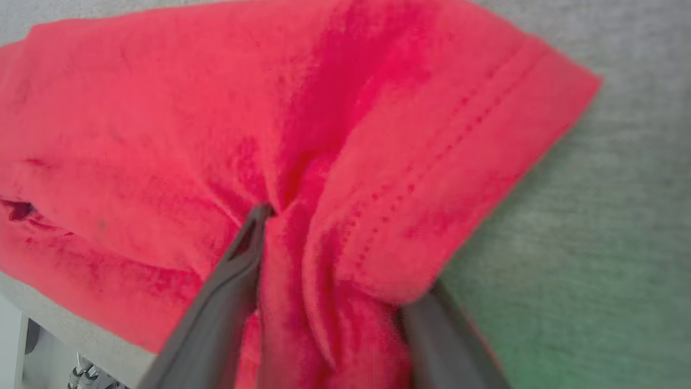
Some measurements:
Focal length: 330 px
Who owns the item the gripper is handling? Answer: Can't tell from the photo.
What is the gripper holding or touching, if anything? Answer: It is pinching a fold of red cloth.
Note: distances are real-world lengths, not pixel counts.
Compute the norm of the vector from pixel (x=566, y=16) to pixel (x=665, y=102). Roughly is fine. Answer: about 3 centimeters
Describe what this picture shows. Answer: A close-up of bunched red fabric with a double-stitched hem, with dark gripper fingers at it, lying over a grey surface.
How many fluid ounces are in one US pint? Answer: 16 fluid ounces
